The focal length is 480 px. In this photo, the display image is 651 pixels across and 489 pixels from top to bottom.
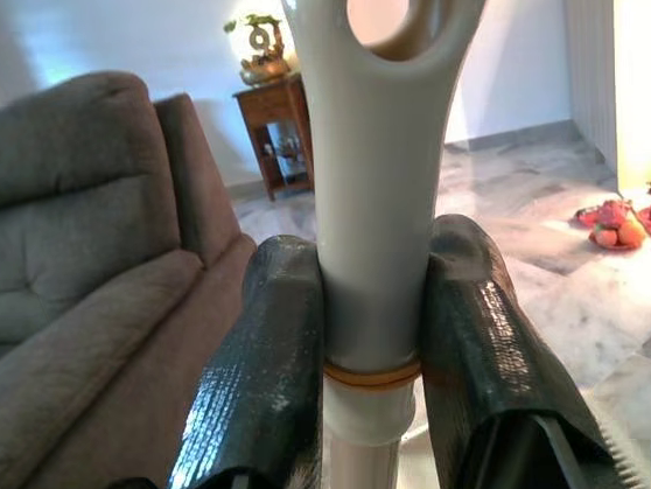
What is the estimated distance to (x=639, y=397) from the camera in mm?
931

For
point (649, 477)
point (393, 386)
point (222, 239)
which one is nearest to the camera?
point (393, 386)

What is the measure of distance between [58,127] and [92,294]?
0.305 metres

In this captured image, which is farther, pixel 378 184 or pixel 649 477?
pixel 649 477

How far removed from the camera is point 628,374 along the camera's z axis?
98.8 centimetres

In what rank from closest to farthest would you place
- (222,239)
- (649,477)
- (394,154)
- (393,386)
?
(394,154)
(393,386)
(649,477)
(222,239)

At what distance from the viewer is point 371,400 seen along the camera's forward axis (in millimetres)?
93

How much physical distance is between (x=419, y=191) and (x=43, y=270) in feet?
3.307

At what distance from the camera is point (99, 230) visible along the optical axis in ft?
2.871

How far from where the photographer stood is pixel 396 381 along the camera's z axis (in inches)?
3.62

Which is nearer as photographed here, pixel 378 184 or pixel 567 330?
pixel 378 184

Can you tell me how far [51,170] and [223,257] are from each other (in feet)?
1.201

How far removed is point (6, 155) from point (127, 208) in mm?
255

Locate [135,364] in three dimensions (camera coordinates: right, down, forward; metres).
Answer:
(-0.323, 0.205, 0.817)

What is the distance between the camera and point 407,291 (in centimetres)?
8.1

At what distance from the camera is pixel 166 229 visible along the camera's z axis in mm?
915

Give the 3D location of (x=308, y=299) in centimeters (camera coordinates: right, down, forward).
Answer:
(-0.3, 0.8, 7.3)

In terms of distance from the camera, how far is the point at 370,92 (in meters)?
0.061

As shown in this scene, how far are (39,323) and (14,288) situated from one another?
0.091m

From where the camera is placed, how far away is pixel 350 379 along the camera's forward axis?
90 millimetres

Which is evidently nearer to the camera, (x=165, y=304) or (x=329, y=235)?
(x=329, y=235)

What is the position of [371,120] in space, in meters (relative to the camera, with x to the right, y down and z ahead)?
(0.006, -0.017, 0.064)

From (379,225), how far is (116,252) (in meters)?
0.896
